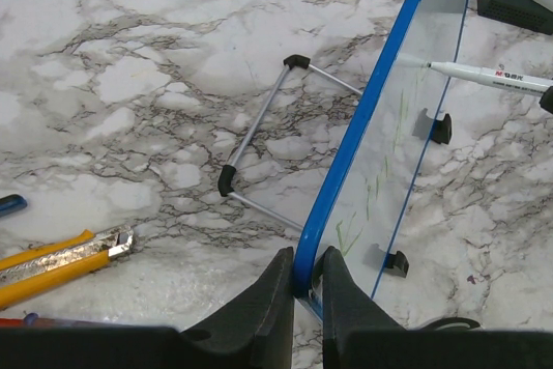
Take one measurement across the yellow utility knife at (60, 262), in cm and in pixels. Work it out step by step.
Physical size ≈ 2.8 cm
Edges: (53, 244), (67, 280)
Apparent size = √((67 - 53)² + (280 - 244)²) = 39 px
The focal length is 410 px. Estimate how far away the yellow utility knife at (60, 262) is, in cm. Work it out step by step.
Depth = focal length · physical size / apparent size = 410 · 2.8 / 39 = 29.4 cm
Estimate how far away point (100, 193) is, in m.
0.311
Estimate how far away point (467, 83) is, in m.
0.430
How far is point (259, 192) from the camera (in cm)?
34.2
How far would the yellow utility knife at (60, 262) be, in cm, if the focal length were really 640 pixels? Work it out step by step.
Depth = focal length · physical size / apparent size = 640 · 2.8 / 39 = 45.9 cm
